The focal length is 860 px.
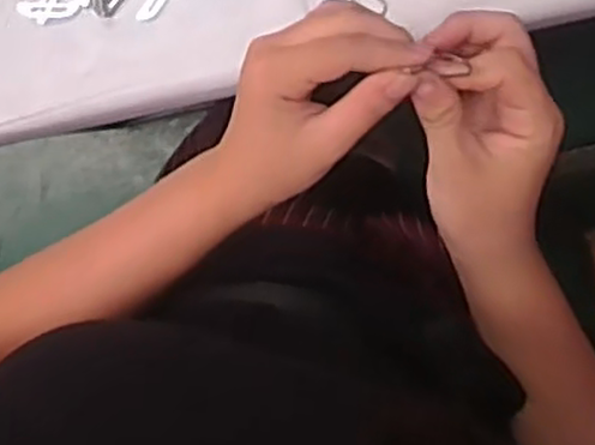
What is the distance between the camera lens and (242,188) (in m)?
0.406

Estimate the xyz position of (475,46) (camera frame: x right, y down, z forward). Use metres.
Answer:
(0.082, -0.082, 0.402)

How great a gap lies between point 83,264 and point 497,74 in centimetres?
21.5

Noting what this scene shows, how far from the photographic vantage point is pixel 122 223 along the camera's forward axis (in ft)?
1.425

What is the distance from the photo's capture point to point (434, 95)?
14.85 inches

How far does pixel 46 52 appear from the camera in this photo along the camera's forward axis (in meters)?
0.577

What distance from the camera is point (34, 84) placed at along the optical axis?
58.5 cm

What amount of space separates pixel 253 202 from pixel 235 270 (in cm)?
6.3

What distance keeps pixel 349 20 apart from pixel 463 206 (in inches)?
3.91

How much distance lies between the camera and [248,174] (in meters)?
0.400

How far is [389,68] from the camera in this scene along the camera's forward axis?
37.2cm

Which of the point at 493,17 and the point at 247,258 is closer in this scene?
the point at 493,17

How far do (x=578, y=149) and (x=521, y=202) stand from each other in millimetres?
933

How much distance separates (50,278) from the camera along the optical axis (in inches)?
16.50

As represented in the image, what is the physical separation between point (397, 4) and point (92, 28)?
0.205 m

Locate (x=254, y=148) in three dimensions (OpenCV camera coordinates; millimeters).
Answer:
(-20, -34, 392)

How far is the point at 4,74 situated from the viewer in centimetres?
58.4

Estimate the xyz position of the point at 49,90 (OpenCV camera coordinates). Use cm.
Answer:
(-17.3, -9.2, 58.5)
